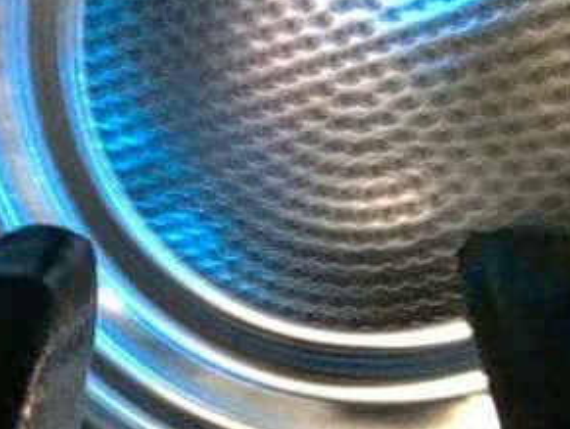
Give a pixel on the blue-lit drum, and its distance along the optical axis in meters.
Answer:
[382, 32], 0.422 meters

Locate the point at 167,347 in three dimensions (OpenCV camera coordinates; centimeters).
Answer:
(-7.0, 7.9, 46.4)

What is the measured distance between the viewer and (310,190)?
449mm

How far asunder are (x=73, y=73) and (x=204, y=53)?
3.10 inches

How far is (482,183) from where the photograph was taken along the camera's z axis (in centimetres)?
42.9

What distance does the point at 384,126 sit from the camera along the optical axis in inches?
17.04

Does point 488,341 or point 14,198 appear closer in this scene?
point 488,341

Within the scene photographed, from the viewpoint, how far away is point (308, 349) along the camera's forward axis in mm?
461

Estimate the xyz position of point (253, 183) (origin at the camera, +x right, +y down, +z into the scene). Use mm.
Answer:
(-19, -17, 454)

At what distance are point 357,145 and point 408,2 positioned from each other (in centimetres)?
7.5

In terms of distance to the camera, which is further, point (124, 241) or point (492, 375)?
point (124, 241)

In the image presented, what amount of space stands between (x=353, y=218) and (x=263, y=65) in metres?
0.096

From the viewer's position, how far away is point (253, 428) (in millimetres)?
454

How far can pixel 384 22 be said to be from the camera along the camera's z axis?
42.1 centimetres

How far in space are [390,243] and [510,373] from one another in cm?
35.9

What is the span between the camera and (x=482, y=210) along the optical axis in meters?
0.432

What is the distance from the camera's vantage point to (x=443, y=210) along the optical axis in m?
0.437
